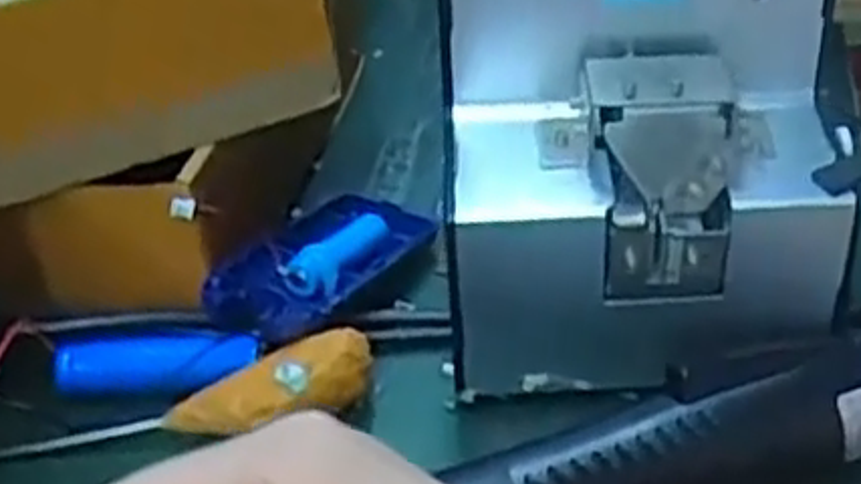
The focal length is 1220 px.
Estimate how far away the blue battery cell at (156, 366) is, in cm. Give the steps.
Edges: (53, 371), (259, 354)
Actual size ≈ 6.9 cm
Apparent size = √((259 − 53)² + (371 − 354)²) = 207 px
Depth = focal length × actual size ÷ apparent size = 1220 × 6.9 ÷ 207 = 40.7 cm
